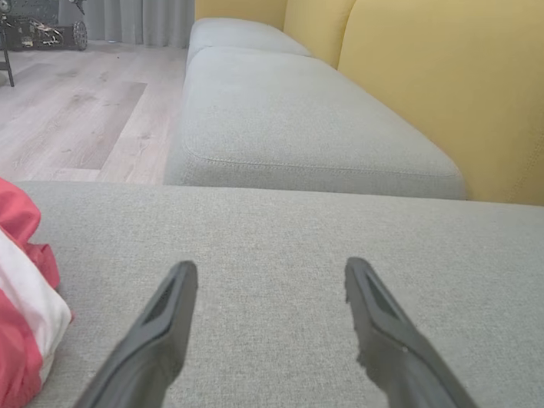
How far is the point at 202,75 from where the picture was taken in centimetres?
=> Approximately 106.5 centimetres
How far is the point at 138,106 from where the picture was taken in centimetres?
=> Approximately 190.3 centimetres
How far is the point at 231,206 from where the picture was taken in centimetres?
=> Approximately 41.5 centimetres
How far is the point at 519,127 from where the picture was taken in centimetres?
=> Approximately 67.3 centimetres
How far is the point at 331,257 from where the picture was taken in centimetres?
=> Approximately 33.7 centimetres
